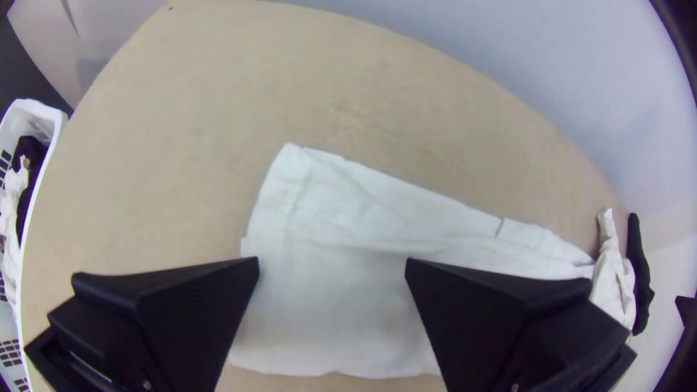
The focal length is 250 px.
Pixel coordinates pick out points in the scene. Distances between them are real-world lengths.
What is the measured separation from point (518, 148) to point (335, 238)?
221 mm

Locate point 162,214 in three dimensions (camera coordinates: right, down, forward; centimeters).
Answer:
(-11.2, 0.9, 14.1)

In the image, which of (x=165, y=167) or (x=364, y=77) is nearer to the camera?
(x=165, y=167)

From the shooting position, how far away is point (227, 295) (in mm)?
81

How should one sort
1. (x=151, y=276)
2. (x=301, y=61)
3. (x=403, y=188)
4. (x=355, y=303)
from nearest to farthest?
(x=151, y=276)
(x=355, y=303)
(x=403, y=188)
(x=301, y=61)

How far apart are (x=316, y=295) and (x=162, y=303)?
0.104 metres

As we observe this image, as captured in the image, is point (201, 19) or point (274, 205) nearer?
point (274, 205)

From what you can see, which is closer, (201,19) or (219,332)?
(219,332)

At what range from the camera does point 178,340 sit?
0.049 metres

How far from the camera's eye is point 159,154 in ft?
0.495

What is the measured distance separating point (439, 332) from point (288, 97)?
0.584 ft

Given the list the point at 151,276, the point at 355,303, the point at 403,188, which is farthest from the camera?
the point at 403,188

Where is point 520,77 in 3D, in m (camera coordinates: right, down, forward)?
(0.265, -0.172, 0.241)

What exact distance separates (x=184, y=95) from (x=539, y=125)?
1.307 ft

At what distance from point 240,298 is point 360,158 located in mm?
121

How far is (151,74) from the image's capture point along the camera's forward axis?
0.554 ft

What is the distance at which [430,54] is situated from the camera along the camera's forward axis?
0.735 feet

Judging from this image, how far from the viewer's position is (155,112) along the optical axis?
159mm

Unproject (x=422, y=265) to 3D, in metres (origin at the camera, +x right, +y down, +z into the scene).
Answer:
(0.037, 0.026, 0.094)

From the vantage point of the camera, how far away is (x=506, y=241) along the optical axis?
16.8 cm

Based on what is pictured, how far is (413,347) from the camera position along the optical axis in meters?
0.138

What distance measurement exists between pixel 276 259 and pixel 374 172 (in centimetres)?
8.5

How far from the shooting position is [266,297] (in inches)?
5.34
